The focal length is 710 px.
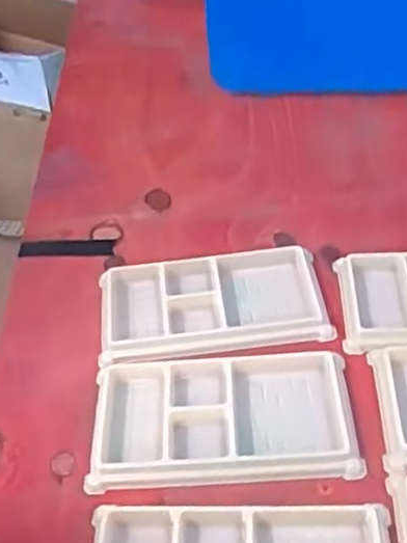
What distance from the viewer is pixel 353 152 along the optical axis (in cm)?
56.2

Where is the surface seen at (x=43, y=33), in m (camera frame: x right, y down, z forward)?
(-0.448, -0.663, 2.029)

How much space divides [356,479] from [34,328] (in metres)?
0.205

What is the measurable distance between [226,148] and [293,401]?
266 mm

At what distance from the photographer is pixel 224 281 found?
0.466m

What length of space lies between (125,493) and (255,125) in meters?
0.375

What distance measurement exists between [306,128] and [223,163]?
0.269 feet

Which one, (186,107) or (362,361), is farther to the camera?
(186,107)

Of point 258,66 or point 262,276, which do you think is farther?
point 258,66

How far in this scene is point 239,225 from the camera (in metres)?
0.514

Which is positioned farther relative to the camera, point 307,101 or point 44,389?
point 307,101

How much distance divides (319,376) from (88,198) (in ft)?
0.793

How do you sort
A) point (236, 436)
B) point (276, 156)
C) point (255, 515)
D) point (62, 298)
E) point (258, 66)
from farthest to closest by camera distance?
point (258, 66) → point (276, 156) → point (62, 298) → point (236, 436) → point (255, 515)

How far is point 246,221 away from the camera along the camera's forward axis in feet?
1.711

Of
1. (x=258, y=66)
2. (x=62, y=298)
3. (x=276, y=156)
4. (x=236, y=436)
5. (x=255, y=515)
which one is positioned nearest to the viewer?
(x=255, y=515)

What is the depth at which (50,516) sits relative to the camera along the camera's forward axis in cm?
34.3

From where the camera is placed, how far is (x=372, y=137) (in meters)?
0.577

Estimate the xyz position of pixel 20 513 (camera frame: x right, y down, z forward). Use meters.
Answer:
(-0.090, 0.119, 0.345)

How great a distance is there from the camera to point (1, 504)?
35.1 centimetres

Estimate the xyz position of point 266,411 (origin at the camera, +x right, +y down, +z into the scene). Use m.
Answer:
(0.035, 0.078, 0.391)

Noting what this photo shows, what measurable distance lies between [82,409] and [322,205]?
23.9 centimetres

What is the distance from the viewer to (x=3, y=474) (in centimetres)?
36.5

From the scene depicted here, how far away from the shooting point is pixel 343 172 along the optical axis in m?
0.545
